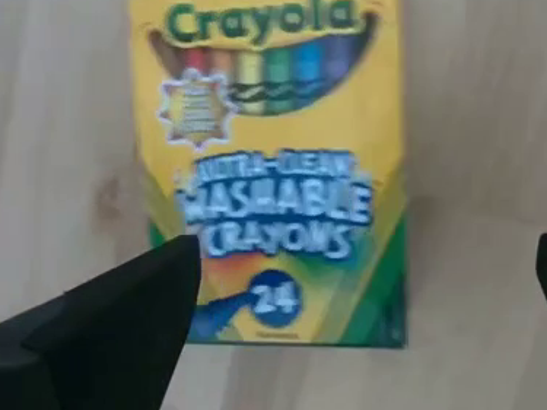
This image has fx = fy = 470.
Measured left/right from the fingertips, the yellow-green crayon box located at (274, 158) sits 1.0 in to the left.
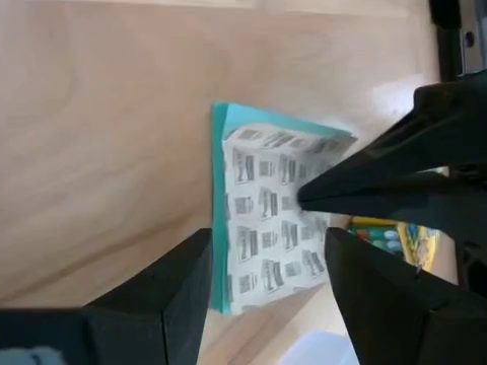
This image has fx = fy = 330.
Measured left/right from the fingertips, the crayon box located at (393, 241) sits 3.1 in to the right.
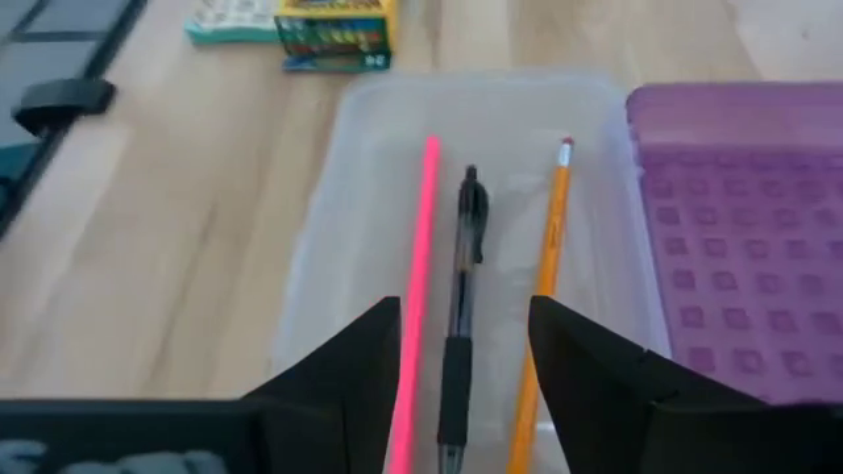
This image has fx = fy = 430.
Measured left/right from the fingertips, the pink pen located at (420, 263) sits 0.5 in to the left.
